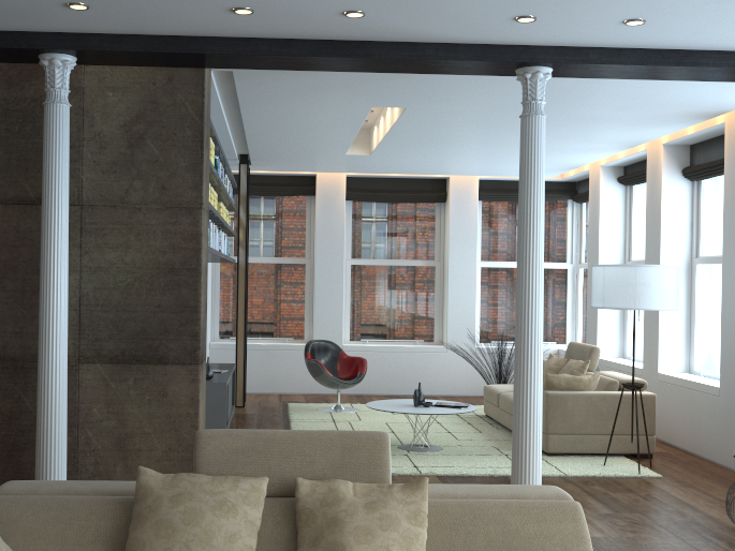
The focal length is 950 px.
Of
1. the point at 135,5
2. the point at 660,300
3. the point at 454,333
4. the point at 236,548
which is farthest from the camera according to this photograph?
the point at 454,333

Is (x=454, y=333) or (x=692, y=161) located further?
(x=454, y=333)

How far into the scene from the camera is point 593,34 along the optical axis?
18.3 ft

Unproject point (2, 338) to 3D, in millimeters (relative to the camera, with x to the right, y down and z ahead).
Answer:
(-2320, 399, 5929)

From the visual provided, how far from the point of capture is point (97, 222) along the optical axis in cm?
599

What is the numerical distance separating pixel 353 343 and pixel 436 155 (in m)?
3.44

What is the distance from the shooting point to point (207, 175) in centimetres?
638

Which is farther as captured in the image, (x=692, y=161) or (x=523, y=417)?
(x=692, y=161)

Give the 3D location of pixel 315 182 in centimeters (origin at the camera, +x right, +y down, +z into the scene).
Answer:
(-71, -127, 1306)

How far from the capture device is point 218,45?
18.5ft

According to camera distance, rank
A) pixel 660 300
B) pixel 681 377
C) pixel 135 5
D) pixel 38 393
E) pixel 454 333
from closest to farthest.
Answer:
pixel 135 5 < pixel 38 393 < pixel 660 300 < pixel 681 377 < pixel 454 333

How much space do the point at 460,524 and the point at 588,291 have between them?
8.70 meters

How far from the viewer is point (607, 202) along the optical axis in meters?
11.7

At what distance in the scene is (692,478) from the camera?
7855 mm

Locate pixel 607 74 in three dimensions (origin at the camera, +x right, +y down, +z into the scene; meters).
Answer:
(1.52, -1.28, 6.15)

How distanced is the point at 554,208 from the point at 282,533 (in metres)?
10.6

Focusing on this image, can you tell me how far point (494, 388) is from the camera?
35.2 ft

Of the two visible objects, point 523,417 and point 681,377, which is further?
point 681,377

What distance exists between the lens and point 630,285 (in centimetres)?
780

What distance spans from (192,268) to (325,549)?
116 inches

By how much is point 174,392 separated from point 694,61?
3.82m

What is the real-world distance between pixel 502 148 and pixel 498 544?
7.06 meters

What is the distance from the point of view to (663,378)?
972cm
